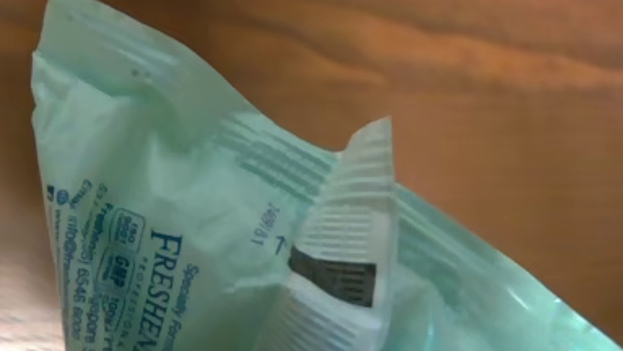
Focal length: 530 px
Query: Estimate how far from the lens the point at x=272, y=75 is.
[a] 9.1 centimetres
[b] 18.6 centimetres
Result: [b] 18.6 centimetres
Query: Estimate how far from the lens the point at x=479, y=114 is.
[a] 55.7 centimetres
[b] 35.5 centimetres
[c] 14.4 centimetres
[d] 22.6 centimetres
Result: [d] 22.6 centimetres
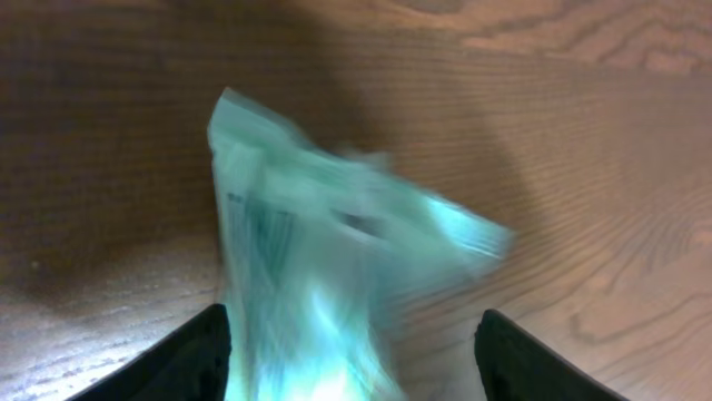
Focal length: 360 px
Query: Estimate how far from the lens the point at x=15, y=315 is.
[a] 10.4 centimetres
[b] 5.8 centimetres
Result: [a] 10.4 centimetres
Query: Estimate how far from the lens the point at x=514, y=181 is.
[a] 40.9 centimetres
[b] 76.2 centimetres
[c] 11.8 centimetres
[d] 22.0 centimetres
Result: [d] 22.0 centimetres
